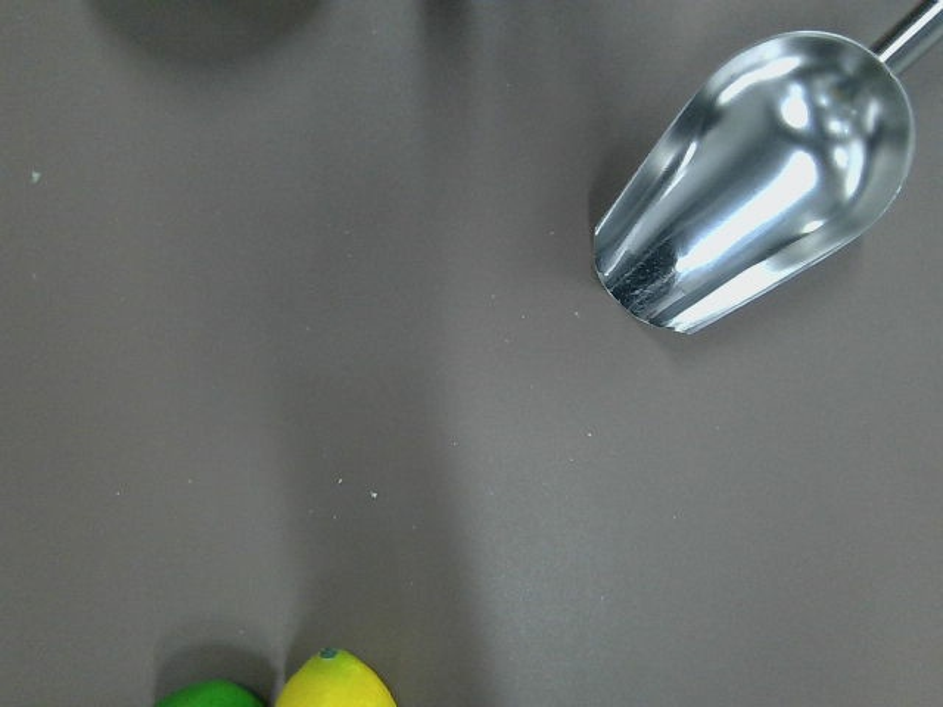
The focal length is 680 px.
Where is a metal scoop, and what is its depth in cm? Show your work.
Pixel: (784, 158)
Edge pixels: (725, 64), (836, 249)
Size in the image = sqrt((836 - 725)^2 + (249 - 64)^2) = 216 px
Physical size ≈ 10.0 cm
Distance from the camera = focal length * physical size / size in the image = 680 * 10.0 / 216 = 31.5 cm
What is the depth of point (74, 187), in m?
0.359
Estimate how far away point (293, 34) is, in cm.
34.6
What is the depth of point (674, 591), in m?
0.355
